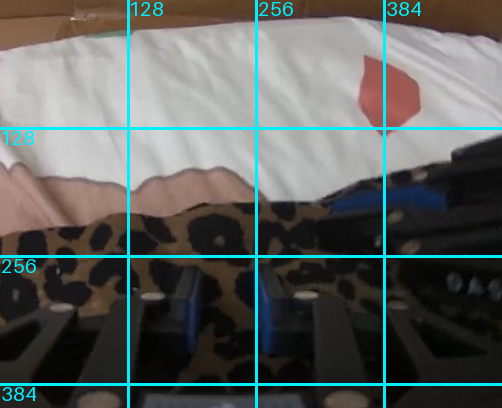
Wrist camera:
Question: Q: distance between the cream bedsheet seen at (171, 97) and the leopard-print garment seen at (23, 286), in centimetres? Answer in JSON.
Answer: {"estimate_cm": 14.7}

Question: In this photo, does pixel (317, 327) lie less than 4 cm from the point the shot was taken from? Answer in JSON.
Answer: {"estimate": false}

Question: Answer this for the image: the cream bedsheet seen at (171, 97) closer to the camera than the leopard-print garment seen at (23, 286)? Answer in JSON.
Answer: {"estimate": false}

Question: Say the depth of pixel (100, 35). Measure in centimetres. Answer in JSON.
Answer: {"estimate_cm": 27.8}

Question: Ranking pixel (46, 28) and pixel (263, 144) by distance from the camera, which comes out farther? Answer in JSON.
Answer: {"estimate": "pixel (46, 28)"}

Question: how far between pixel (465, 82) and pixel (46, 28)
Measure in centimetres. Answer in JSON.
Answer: {"estimate_cm": 35.6}

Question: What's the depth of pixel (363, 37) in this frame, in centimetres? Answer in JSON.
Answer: {"estimate_cm": 31.8}

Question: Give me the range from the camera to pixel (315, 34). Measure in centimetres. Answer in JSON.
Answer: {"estimate_cm": 31.2}

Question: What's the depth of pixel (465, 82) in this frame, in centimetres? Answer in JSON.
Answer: {"estimate_cm": 30.4}

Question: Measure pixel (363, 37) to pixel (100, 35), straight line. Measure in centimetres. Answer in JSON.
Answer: {"estimate_cm": 20.9}

